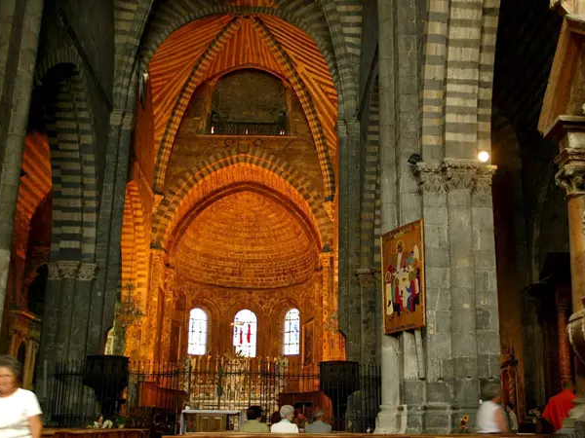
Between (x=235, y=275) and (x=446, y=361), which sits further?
(x=235, y=275)

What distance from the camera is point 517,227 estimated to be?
59.3 feet

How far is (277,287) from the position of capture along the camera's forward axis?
33.2 metres

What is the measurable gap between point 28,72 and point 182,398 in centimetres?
1844

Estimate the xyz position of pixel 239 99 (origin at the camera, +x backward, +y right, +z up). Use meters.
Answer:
(-30.79, -2.16, 4.87)

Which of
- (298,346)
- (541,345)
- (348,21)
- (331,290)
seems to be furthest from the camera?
(298,346)

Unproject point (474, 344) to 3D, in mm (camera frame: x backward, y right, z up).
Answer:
(-11117, 2707, -1866)

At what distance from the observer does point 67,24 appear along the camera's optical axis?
15.7 meters

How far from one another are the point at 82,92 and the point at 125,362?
6.12 metres

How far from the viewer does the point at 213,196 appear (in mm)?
31114

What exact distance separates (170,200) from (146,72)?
6.74 m

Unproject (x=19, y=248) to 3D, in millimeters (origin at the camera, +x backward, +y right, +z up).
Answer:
(-22506, -8051, -876)

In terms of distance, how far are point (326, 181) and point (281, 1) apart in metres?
7.16

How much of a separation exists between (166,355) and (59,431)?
66.2 ft

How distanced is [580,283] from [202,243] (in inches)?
1082

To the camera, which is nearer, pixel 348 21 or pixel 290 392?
pixel 348 21

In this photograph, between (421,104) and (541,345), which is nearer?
(421,104)

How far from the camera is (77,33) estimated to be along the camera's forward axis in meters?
16.5

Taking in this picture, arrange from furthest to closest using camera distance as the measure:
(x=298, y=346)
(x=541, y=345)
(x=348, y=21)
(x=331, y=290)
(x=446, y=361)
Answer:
(x=298, y=346) > (x=331, y=290) > (x=348, y=21) > (x=541, y=345) > (x=446, y=361)

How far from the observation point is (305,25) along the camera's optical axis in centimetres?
2249

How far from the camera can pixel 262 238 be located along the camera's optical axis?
33198 millimetres

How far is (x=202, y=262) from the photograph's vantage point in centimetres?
3264

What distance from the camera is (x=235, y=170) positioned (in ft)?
99.3
